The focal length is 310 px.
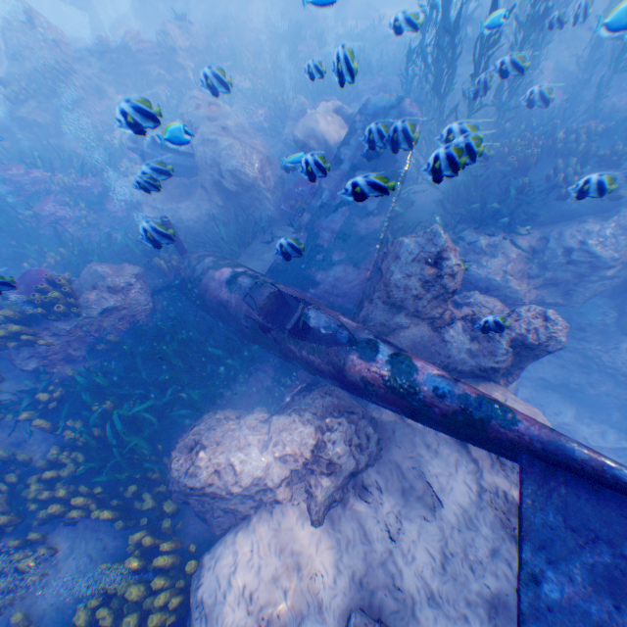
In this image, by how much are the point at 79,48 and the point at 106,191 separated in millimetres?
14195

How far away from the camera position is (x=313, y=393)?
5605mm

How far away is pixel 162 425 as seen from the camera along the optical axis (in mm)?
5676

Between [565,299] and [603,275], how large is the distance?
0.96 m

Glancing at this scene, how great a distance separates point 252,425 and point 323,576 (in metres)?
2.17

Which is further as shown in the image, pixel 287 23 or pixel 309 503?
pixel 287 23

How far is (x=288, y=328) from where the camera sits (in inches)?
209

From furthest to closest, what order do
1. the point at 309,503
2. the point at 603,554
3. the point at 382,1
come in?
the point at 382,1 > the point at 309,503 > the point at 603,554

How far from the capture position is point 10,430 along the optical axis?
6.39 metres

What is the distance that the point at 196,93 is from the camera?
37.7ft

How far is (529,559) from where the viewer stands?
9.95 feet

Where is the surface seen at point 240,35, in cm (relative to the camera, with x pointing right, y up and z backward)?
(-383, 1456, -1644)

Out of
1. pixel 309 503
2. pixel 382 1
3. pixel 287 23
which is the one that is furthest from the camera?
pixel 382 1

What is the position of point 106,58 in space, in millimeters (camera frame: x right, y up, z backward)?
(-8979, 11060, -13586)

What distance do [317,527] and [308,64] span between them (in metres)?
7.75

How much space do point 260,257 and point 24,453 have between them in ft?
21.6

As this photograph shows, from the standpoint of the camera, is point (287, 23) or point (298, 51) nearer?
point (298, 51)

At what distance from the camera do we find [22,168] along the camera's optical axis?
11219 mm

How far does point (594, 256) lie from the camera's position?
7.68 metres

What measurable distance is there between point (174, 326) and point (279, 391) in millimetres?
2691

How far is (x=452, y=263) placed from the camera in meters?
5.42

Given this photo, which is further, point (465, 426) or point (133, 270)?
point (133, 270)

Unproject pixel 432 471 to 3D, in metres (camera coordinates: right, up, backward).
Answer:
(1.76, -2.34, -4.64)
